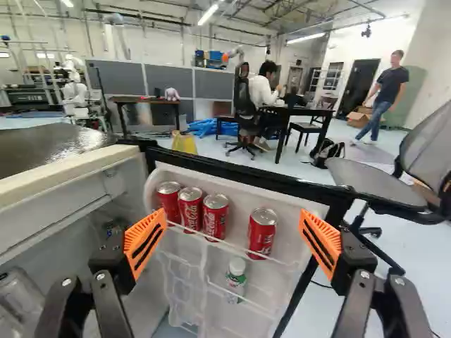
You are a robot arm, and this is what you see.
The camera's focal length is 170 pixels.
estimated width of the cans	52 mm
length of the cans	96 mm
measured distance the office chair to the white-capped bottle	927 mm
